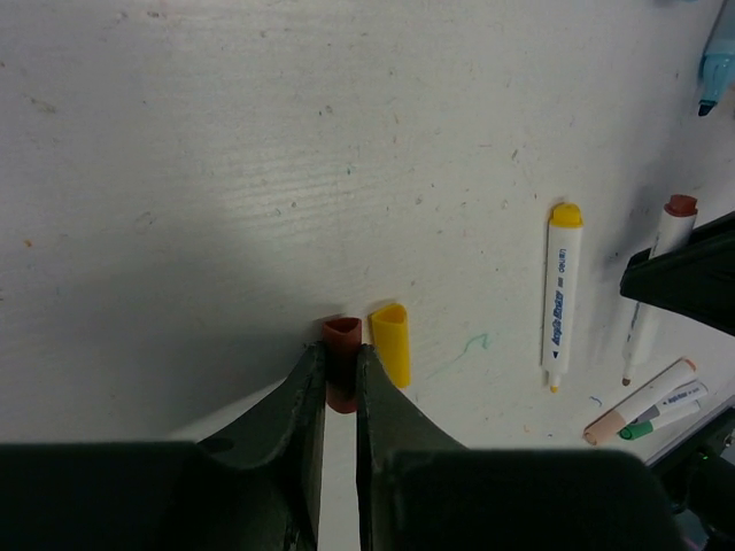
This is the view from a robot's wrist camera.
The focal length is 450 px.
- please estimate depth for the spot at column 241, row 406
A. 0.093 meters B. 0.145 meters
- B
- please estimate depth for the spot at column 626, row 235
A. 0.127 meters B. 0.232 meters C. 0.069 meters
- B
- please estimate depth for the spot at column 621, row 45
A. 0.324 meters B. 0.173 meters
- B
- please estimate depth for the spot at column 152, row 116
A. 0.046 meters B. 0.100 meters C. 0.021 meters
- B
- please estimate depth for the spot at column 182, row 232
A. 0.113 meters B. 0.227 meters C. 0.080 meters D. 0.160 meters
- A
- please estimate depth for the spot at column 79, row 164
A. 0.053 meters B. 0.096 meters
- B
- Need depth of the spot at column 217, row 147 from the camera.
A. 0.110 meters B. 0.051 meters
- A
- Please give distance of the spot at column 217, row 147 from the spot at column 182, row 232.
A. 0.042 meters B. 0.023 meters
- B
